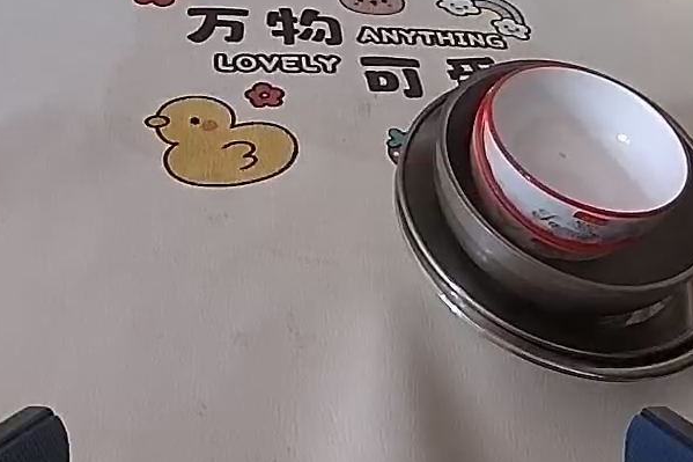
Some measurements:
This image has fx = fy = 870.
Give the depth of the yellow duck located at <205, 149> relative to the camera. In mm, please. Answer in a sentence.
Seen from the camera, the yellow duck located at <205, 149> lies at a depth of 398 mm.
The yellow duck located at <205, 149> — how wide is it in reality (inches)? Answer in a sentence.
To grasp the yellow duck located at <205, 149>, the gripper must open about 2.5 in.
